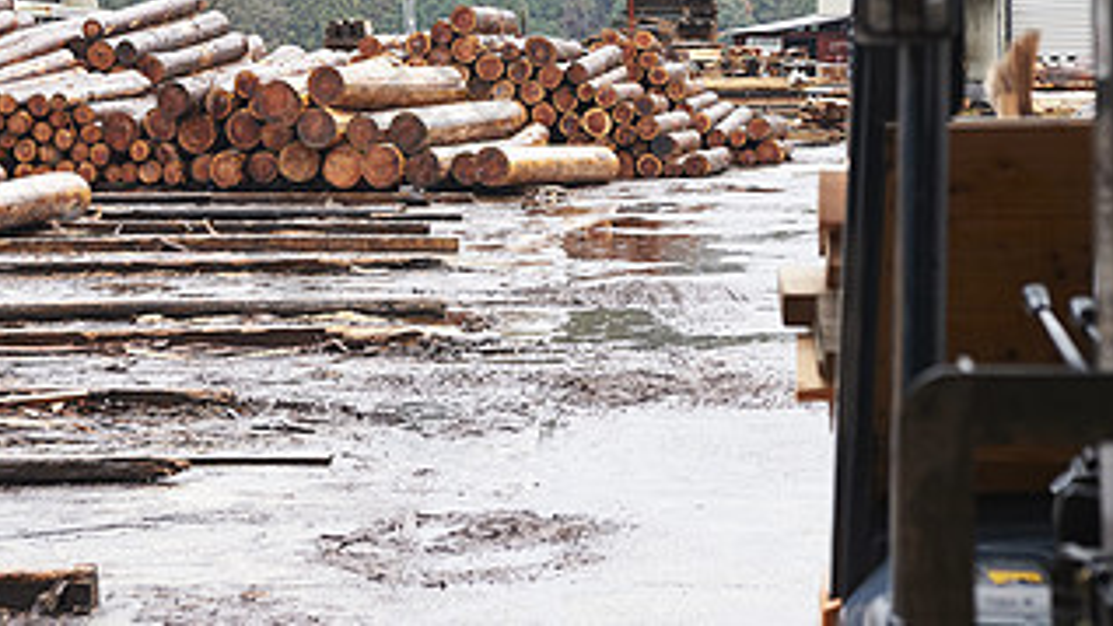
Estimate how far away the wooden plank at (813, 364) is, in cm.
448.2
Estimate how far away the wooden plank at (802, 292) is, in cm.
442.2
